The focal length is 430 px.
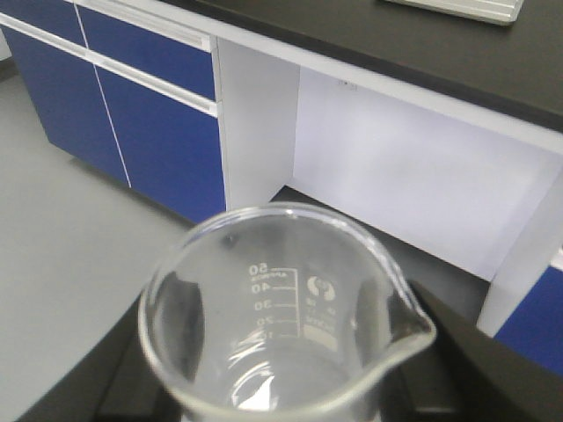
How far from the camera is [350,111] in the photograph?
1.15m

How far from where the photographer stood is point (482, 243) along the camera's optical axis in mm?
1168

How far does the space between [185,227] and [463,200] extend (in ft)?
2.67

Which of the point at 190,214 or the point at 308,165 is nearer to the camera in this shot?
the point at 190,214

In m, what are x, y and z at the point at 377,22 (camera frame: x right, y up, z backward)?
(0.155, 0.281, -0.702)

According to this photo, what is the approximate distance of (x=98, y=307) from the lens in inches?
46.03

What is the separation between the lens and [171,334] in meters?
0.10

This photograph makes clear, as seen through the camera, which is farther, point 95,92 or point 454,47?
point 95,92

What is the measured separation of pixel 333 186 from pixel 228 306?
4.089ft

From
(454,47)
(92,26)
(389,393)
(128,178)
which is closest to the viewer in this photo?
(389,393)

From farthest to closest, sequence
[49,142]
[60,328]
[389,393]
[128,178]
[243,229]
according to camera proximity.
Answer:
[49,142] → [128,178] → [60,328] → [243,229] → [389,393]

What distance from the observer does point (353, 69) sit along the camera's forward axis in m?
0.66

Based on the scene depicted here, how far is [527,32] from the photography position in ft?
2.26

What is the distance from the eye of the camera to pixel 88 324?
3.720 feet

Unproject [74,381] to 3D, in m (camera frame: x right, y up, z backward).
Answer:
(-0.036, -0.032, -0.076)

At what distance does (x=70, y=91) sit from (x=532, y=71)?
112.1cm

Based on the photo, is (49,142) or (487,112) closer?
(487,112)

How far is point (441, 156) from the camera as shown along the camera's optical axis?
3.534ft

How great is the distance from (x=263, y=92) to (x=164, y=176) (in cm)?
37.7

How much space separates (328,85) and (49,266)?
3.050 ft

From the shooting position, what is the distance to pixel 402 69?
614mm

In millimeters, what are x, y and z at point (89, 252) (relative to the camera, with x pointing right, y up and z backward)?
(-564, -163, -1291)

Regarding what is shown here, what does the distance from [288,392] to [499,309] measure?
3.066 feet
